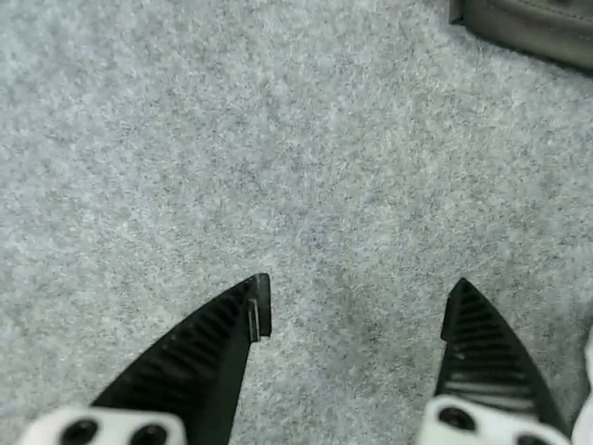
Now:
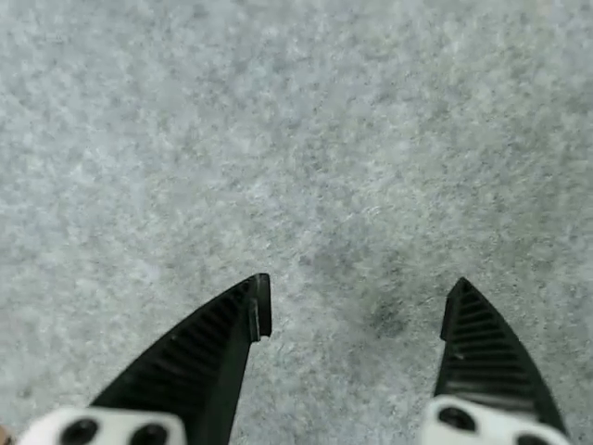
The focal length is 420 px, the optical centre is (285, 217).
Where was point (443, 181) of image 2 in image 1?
[416, 269]
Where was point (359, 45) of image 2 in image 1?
[360, 160]
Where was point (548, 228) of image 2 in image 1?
hidden
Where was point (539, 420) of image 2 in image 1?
on the gripper
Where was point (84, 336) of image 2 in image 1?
[97, 370]
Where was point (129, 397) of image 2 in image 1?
on the gripper
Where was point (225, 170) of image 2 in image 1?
[244, 240]
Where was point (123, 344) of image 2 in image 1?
hidden
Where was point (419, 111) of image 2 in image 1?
[401, 213]
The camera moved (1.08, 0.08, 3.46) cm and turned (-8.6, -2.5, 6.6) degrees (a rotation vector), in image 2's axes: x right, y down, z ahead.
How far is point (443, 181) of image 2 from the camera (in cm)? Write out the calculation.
Match in image 1: (416, 269)
Lens distortion: small
Without the rotation = (416, 269) rotated by (8.6, 2.5, -6.6) degrees = (437, 190)
Shift in y = 190 − 181 = 9 px, too small to triangulate
Depth by eye ≈ 14.9 cm
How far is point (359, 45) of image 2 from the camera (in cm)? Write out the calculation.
Match in image 1: (360, 160)
Lens distortion: small
Without the rotation = (360, 160) rotated by (8.6, 2.5, -6.6) degrees = (371, 83)
Shift in y = 83 − 45 = 38 px
Pixels from centre = 83 − 217 = -134 px
Depth = (focal length × move down − pixels from centre × move ahead) / shift = (420 × 0.08 − (-134) × 3.46) / 38 = (33.6 − (-463.64)) / 38 = 497.24 / 38 = 13.1 cm
